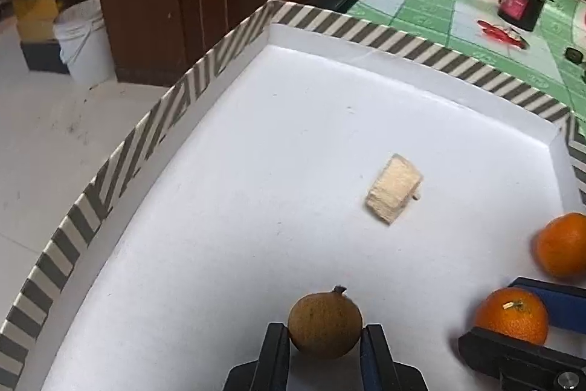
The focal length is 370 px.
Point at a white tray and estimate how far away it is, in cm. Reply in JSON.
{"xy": [222, 228], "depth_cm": 15.4}
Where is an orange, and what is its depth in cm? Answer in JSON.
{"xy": [513, 312], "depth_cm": 12.3}
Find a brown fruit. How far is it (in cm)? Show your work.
Pixel: (325, 323)
Opposite edges: (290, 336), (361, 314)
Span in the image = sqrt((361 - 290)^2 + (336 - 314)^2) = 74 px
Actual span ≈ 2.3 cm
Depth = focal length * actual span / span in the image = 370 * 2.3 / 74 = 11.5 cm
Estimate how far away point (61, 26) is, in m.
1.120
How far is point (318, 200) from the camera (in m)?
0.169
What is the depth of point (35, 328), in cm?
9.3
